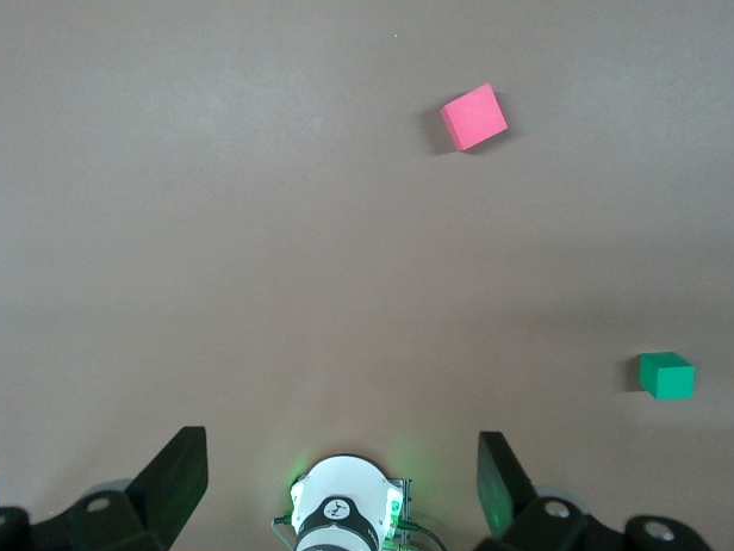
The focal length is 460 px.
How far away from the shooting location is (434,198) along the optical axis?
0.651m

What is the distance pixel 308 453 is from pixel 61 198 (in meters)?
0.552

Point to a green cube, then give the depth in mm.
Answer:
(667, 373), 636 mm

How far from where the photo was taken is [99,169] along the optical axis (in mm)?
677

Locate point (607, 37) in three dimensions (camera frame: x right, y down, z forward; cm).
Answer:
(30.8, -30.5, 58.8)

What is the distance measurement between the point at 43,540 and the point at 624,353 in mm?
745

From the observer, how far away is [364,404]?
735mm

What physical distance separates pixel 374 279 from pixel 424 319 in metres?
0.096

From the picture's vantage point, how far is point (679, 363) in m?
0.644

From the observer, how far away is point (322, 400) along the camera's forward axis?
2.424ft

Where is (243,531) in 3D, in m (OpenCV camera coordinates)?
(-0.220, 0.455, 0.813)

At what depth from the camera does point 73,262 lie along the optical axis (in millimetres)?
715

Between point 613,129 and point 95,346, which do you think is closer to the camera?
point 613,129

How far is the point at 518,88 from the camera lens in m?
0.610

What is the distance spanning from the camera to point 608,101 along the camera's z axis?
60.6 centimetres

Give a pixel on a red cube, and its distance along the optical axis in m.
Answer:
(472,116), 0.566 m

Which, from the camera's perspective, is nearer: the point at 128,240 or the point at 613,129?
the point at 613,129

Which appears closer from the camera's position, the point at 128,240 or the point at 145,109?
the point at 145,109

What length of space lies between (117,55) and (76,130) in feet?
0.404
